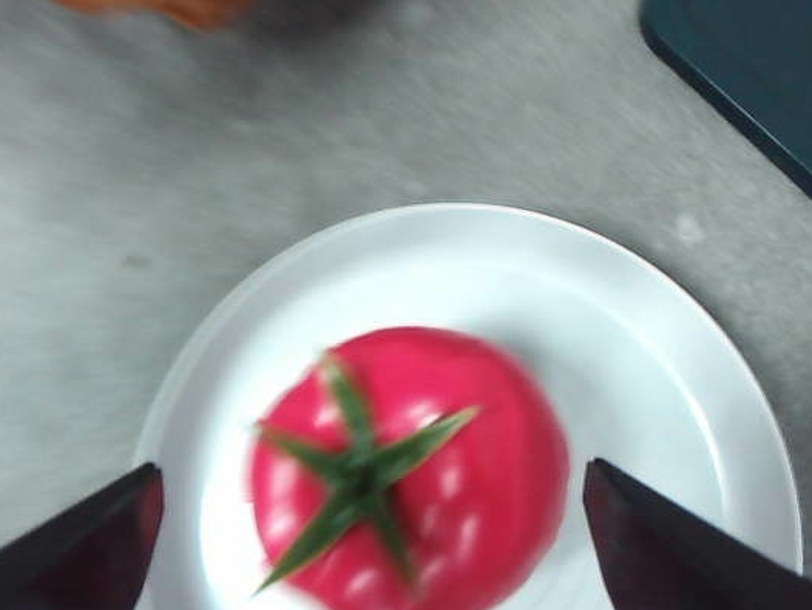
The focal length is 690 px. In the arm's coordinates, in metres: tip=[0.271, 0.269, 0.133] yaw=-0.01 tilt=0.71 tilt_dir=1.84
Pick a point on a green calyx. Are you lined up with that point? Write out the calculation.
Green calyx: pixel (358, 473)
Going straight down, the gripper lands at: (408, 493)
Gap right in the picture ≈ -0.010 m
Gap up in the picture ≈ 0.004 m
Picture right, in the arm's axes = (cos(yaw), sin(yaw)) = (cos(-0.01), sin(-0.01)) = (1.000, -0.010)
Picture up, in the arm's axes = (-sin(yaw), cos(yaw)) = (0.010, 1.000)
Move = gap right × picture right + gap up × picture up = -0.010 × (1.000, -0.010) + 0.004 × (0.010, 1.000) = (-0.010, 0.004) m
Goal = tip + move = (0.271, 0.269) + (-0.010, 0.004) = (0.261, 0.273) m
Distance to move = √((-0.010)² + 0.004²) = 0.011 m
Lined up (within 0.02 m)? 0.011 < 0.02, so yes
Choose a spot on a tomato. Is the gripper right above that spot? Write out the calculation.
Tomato: pixel (411, 549)
Going straight down, the gripper lands at: (408, 493)
Gap right in the picture ≈ 0.000 m
Gap up in the picture ≈ -0.012 m
Picture right, in the arm's axes = (cos(yaw), sin(yaw)) = (cos(-0.01), sin(-0.01)) = (1.000, -0.010)
Picture up, in the arm's axes = (-sin(yaw), cos(yaw)) = (0.010, 1.000)
Move = gap right × picture right + gap up × picture up = 0.000 × (1.000, -0.010) + (-0.012) × (0.010, 1.000) = (0.000, -0.012) m
Goal = tip + move = (0.271, 0.269) + (0.000, -0.012) = (0.271, 0.257) m
Distance to move = √(0.000² + (-0.012)²) = 0.012 m
Lined up (within 0.02 m)? 0.012 < 0.02, so yes
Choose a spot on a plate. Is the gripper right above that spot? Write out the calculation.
Plate: pixel (655, 394)
Going straight down, the gripper lands at: (408, 493)
Gap right in the picture ≈ 0.063 m
Gap up in the picture ≈ 0.032 m
Picture right, in the arm's axes = (cos(yaw), sin(yaw)) = (cos(-0.01), sin(-0.01)) = (1.000, -0.010)
Picture up, in the arm's axes = (-sin(yaw), cos(yaw)) = (0.010, 1.000)
Move = gap right × picture right + gap up × picture up = 0.063 × (1.000, -0.010) + 0.032 × (0.010, 1.000) = (0.063, 0.031) m
Goal = tip + move = (0.271, 0.269) + (0.063, 0.031) = (0.334, 0.300) m
Distance to move = √(0.063² + 0.031²) = 0.070 m
Lined up (within 0.02 m)? 0.070 ≥ 0.02, so no
